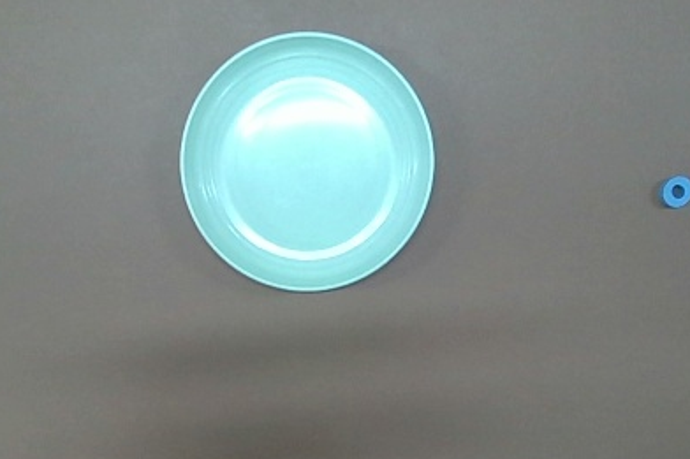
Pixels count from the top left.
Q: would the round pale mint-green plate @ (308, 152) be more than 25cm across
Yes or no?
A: No.
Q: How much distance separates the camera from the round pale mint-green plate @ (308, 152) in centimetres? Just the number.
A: 55.0
